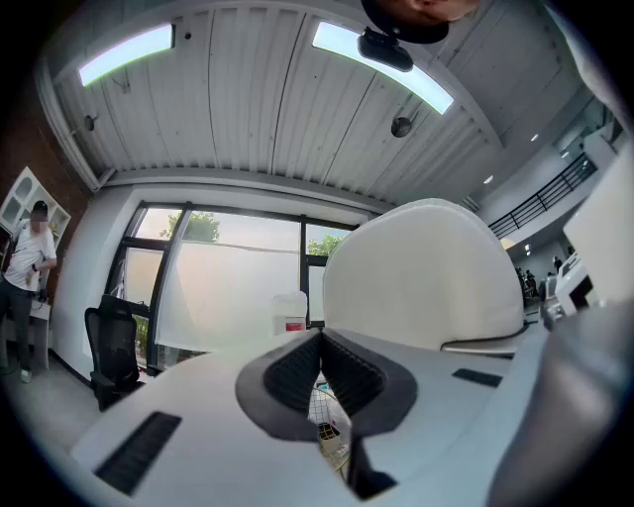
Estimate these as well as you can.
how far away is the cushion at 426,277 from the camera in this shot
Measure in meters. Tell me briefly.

Estimated at 0.15m.

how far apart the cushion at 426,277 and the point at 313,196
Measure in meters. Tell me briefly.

Estimated: 1.92m.

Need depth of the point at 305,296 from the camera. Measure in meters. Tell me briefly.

The depth is 1.09m.

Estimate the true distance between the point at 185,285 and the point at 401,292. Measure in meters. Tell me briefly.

approx 1.96m

